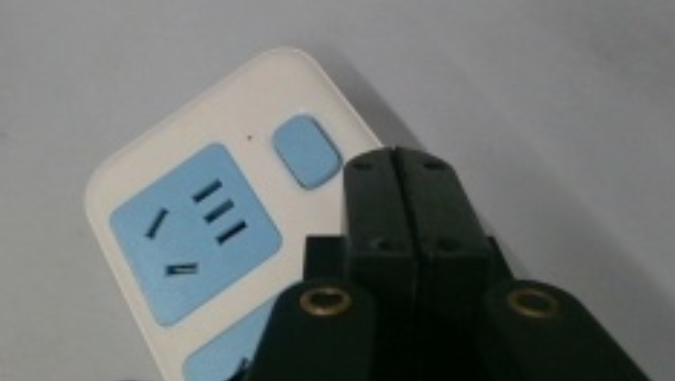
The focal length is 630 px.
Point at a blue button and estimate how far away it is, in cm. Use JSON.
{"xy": [304, 148], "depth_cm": 15.0}
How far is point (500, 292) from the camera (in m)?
0.072
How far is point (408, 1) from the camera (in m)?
0.196
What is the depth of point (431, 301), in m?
0.076
